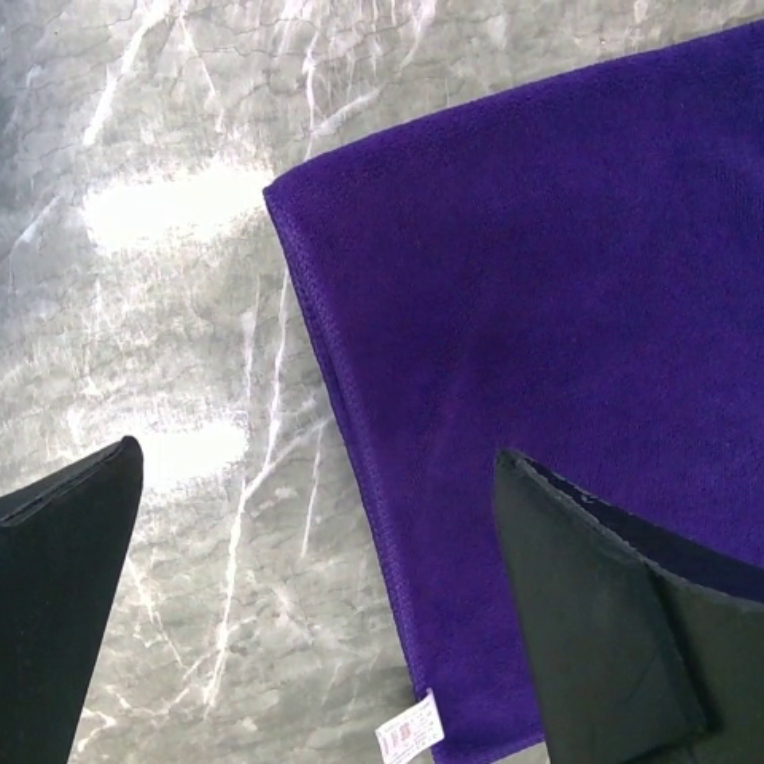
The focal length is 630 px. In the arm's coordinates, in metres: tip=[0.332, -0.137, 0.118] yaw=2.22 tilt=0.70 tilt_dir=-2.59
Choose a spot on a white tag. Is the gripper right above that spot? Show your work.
White tag: at (414, 731)
Where the gripper would land: (306, 381)
Offset right in the picture ≈ 0.047 m
Offset up in the picture ≈ -0.155 m
Picture right, in the arm's axes = (cos(yaw), sin(yaw)) = (cos(2.22), sin(2.22)) = (-0.605, 0.797)
Picture up, in the arm's axes = (-sin(yaw), cos(yaw)) = (-0.797, -0.605)
Move = offset right × picture right + offset up × picture up = 0.047 × (-0.605, 0.797) + (-0.155) × (-0.797, -0.605) = (0.095, 0.131) m
Goal = tip + move = (0.332, -0.137) + (0.095, 0.131) = (0.427, -0.006) m
Length of the move = √(0.095² + 0.131²) = 0.162 m
Lined up (within 0.02 m)? 0.162 ≥ 0.02, so no
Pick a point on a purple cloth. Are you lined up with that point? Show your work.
Purple cloth: at (584, 269)
Where the gripper would land: (306, 381)
Offset right in the picture ≈ 0.108 m
Offset up in the picture ≈ 0.046 m
Picture right, in the arm's axes = (cos(yaw), sin(yaw)) = (cos(2.22), sin(2.22)) = (-0.605, 0.797)
Picture up, in the arm's axes = (-sin(yaw), cos(yaw)) = (-0.797, -0.605)
Move = offset right × picture right + offset up × picture up = 0.108 × (-0.605, 0.797) + 0.046 × (-0.797, -0.605) = (-0.102, 0.058) m
Goal = tip + move = (0.332, -0.137) + (-0.102, 0.058) = (0.230, -0.079) m
Length of the move = √((-0.102)² + 0.058²) = 0.117 m
Lined up (within 0.02 m)? 0.117 ≥ 0.02, so no
